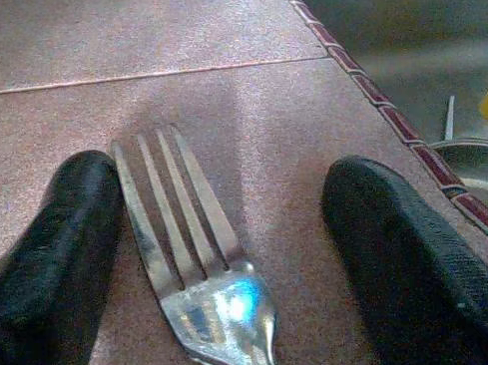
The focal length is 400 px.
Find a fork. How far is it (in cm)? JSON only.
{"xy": [220, 316], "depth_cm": 8.4}
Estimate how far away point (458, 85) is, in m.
0.380
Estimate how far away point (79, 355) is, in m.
0.069
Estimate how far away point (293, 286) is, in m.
0.096
